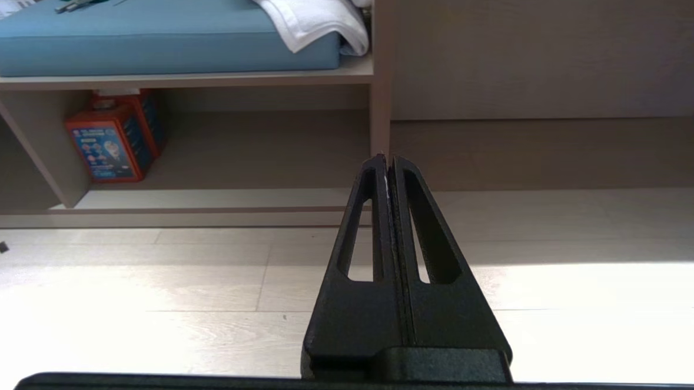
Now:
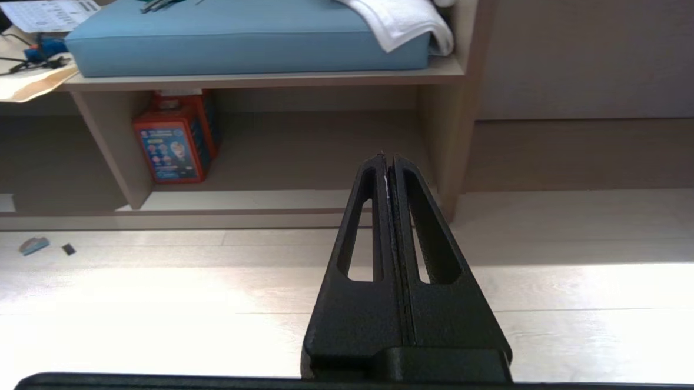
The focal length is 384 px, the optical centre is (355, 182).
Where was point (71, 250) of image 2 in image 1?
[4, 248]
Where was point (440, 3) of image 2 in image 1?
[357, 3]
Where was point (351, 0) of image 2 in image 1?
[263, 1]
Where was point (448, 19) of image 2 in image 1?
[368, 18]
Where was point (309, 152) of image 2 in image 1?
[251, 151]
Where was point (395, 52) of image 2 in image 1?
[302, 52]
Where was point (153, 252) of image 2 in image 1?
[86, 250]
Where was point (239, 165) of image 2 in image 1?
[180, 164]
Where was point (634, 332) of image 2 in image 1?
[548, 332]
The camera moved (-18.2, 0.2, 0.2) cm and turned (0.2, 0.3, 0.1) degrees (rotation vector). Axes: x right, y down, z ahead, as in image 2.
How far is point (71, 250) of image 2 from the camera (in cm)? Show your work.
Match in image 1: (4, 248)
Lens distortion: too large to triangulate
Estimated depth ≈ 96.9 cm
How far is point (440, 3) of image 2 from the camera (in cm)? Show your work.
Match in image 1: (357, 3)
Lens distortion: small
With the camera's turn undone = (357, 3) rotated by (-0.2, -0.3, -0.1) degrees = (355, 5)
Parallax in x = 355 - 440 = -85 px
Pixels from centre = 355 - 355 = 0 px
Depth = (focal length × move right - pixels from centre × move ahead) / parallax = (384 × (-18.2) - 0 × 0.2) / (-85) = (-6988.8 - 0) / (-85) = -6988.8 / (-85) = 82.2 cm
